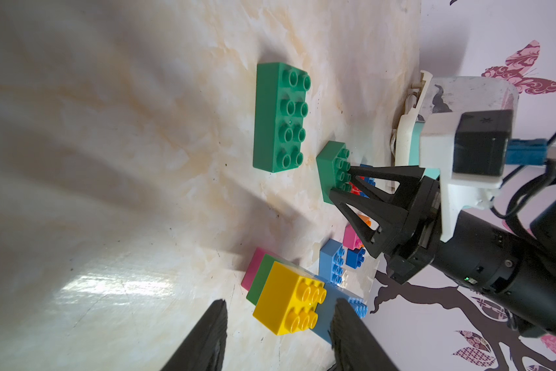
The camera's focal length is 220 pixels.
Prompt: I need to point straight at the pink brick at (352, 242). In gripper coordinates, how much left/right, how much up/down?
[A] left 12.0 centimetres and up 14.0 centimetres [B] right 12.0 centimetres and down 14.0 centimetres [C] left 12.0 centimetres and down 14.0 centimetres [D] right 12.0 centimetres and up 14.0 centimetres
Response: B

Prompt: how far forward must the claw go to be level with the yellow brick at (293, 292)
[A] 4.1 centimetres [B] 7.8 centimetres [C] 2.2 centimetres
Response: C

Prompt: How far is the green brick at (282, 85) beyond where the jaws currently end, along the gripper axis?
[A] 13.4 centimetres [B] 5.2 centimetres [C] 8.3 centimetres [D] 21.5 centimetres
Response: C

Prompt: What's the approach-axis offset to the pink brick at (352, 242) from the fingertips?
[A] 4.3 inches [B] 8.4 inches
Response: B

